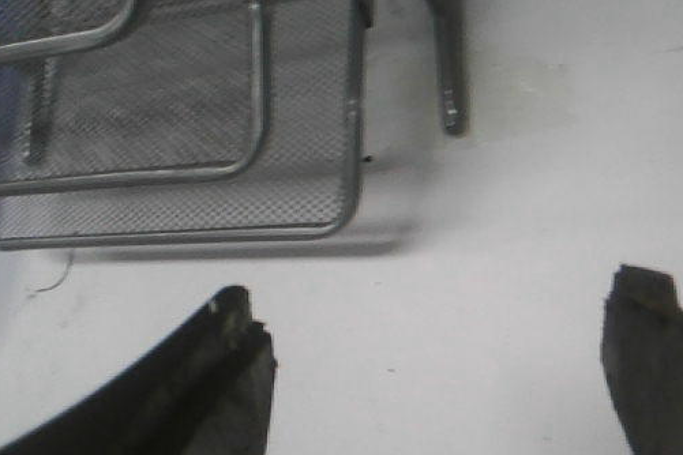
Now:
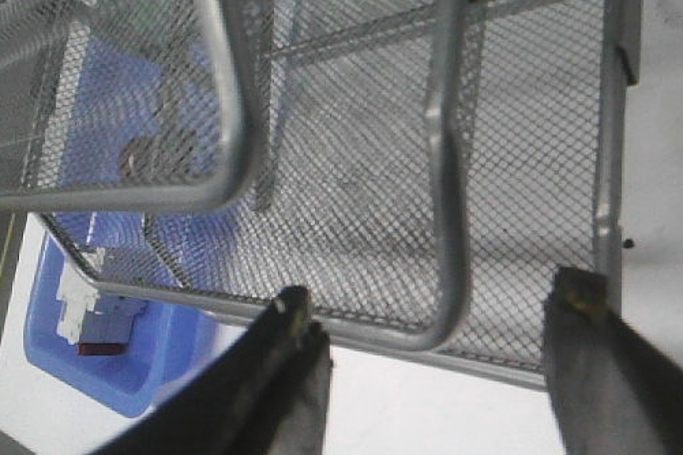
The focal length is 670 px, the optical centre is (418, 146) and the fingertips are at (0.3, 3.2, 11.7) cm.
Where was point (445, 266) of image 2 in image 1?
[256, 104]
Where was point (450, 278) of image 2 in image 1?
[260, 114]
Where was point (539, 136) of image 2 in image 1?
[302, 86]
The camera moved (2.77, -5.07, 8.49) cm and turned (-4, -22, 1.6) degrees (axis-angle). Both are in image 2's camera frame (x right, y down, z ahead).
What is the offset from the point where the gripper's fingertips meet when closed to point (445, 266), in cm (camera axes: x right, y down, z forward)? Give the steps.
Match in image 1: (256, 104)
Lens distortion: small
With the camera's turn undone = (256, 104) rotated by (4, 22, -1.6) degrees = (515, 58)
Parallax in y = 58 - 266 = -208 px
Pixels from centre = 58 - 146 = -88 px
Depth = (focal length · move down - pixels from centre · move ahead) / parallax = (670 · (-5.07) - (-88) · 8.49) / (-208) = (-3396.9 - (-747.12)) / (-208) = -2649.78 / (-208) = 12.7 cm
Right of the camera = (x - centre x) · depth / focal length = (445 - 418) · 12.7 / 670 = 0.5 cm
Down from the camera = (y - centre y) · depth / focal length = (266 - 146) · 12.7 / 670 = 2.3 cm
From the fingertips = (right, down, depth) - fingertips = (0.5, 2.3, 12.7) - (0.3, 3.2, 11.7) = (0.2, -0.9, 1.0) cm
If I closed now, would that point be between the fingertips? maybe
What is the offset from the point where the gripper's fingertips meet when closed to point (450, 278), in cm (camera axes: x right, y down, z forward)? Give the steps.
Match in image 1: (260, 114)
Lens distortion: small
With the camera's turn undone = (260, 114) rotated by (4, 22, -1.6) degrees = (519, 68)
Parallax in y = 68 - 278 = -210 px
Pixels from centre = 68 - 146 = -78 px
Depth = (focal length · move down - pixels from centre · move ahead) / parallax = (670 · (-5.07) - (-78) · 8.49) / (-210) = (-3396.9 - (-662.22)) / (-210) = -2734.68 / (-210) = 13.0 cm
Right of the camera = (x - centre x) · depth / focal length = (450 - 418) · 13.0 / 670 = 0.6 cm
Down from the camera = (y - centre y) · depth / focal length = (278 - 146) · 13.0 / 670 = 2.6 cm
From the fingertips = (right, down, depth) - fingertips = (0.6, 2.6, 13.0) - (0.3, 3.2, 11.7) = (0.3, -0.6, 1.3) cm
If I closed now, would that point be between the fingertips? maybe
